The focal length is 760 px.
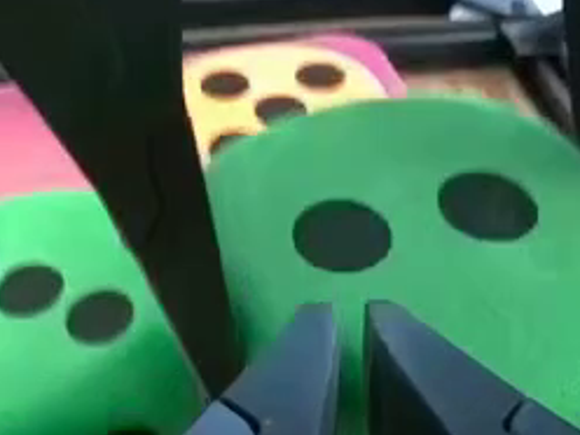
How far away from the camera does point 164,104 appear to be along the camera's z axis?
0.296 ft

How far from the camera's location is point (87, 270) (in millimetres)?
199

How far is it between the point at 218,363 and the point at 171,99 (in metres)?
0.045

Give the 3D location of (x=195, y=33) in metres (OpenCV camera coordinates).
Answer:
(-0.051, -0.099, 0.412)

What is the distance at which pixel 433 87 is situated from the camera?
390 mm

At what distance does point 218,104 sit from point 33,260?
77 millimetres

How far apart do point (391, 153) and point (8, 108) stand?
0.176 metres

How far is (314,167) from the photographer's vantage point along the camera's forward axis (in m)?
0.141

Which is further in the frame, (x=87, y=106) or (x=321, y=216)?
(x=321, y=216)

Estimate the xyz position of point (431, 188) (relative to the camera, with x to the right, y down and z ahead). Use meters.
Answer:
(0.026, -0.005, 0.139)

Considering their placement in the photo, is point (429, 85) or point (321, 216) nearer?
point (321, 216)

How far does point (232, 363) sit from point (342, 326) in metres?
0.018

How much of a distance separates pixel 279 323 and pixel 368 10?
0.344 metres

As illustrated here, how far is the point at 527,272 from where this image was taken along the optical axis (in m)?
0.126

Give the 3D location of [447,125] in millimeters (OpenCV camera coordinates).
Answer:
(31, -18, 150)

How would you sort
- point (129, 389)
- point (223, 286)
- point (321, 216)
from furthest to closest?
point (129, 389) > point (321, 216) > point (223, 286)

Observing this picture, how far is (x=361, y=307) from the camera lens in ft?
0.395

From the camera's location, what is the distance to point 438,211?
13.5 centimetres

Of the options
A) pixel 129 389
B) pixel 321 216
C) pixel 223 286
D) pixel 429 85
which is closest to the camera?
pixel 223 286

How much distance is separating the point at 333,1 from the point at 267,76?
0.626ft

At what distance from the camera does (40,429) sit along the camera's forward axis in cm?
17.3

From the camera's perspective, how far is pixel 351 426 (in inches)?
4.30

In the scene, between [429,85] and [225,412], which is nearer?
[225,412]
